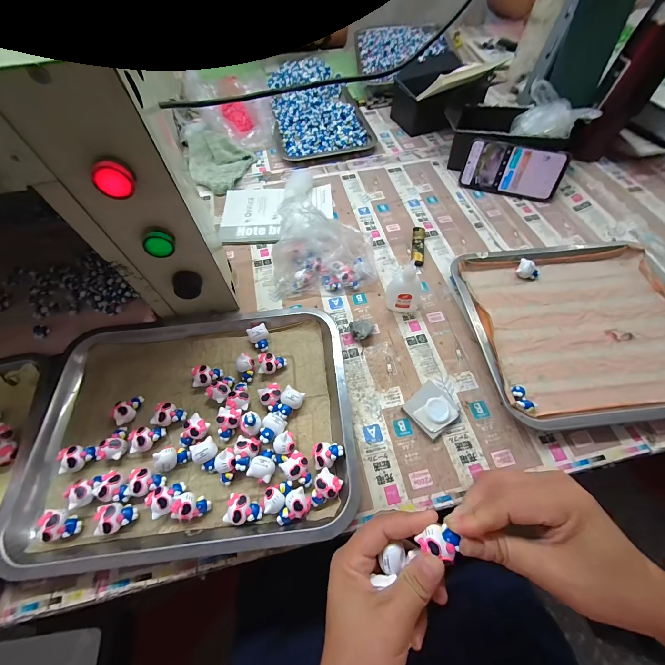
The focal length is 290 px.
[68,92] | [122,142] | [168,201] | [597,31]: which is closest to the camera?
[68,92]

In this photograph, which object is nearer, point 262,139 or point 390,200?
point 390,200

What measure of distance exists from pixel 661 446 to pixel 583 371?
0.328ft

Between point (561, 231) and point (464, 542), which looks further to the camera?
point (561, 231)

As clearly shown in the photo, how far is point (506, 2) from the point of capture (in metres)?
0.87

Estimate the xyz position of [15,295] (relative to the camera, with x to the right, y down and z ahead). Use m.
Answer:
(-0.482, -0.057, 0.441)

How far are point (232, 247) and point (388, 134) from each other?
1.483ft

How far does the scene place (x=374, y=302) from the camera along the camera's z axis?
1.408 ft

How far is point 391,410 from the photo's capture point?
1.141 ft

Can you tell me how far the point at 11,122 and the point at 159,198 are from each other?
0.09 meters

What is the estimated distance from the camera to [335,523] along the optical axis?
0.913 ft

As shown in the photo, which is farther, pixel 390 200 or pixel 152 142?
pixel 390 200

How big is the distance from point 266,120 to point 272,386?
0.60 meters

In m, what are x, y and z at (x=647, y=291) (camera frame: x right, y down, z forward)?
(0.445, -0.057, 0.410)

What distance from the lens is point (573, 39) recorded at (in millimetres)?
455

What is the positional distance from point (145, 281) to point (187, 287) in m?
0.05

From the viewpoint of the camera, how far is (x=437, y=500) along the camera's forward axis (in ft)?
0.98

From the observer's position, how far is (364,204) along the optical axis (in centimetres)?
53.6

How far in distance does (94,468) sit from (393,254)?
1.597 ft

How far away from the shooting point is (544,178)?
0.51 meters

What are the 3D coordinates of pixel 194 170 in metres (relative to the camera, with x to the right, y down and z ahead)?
(-0.275, -0.322, 0.579)

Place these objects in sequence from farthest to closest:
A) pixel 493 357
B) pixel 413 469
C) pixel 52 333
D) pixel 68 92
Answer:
1. pixel 52 333
2. pixel 493 357
3. pixel 413 469
4. pixel 68 92

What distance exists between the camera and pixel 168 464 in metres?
0.31
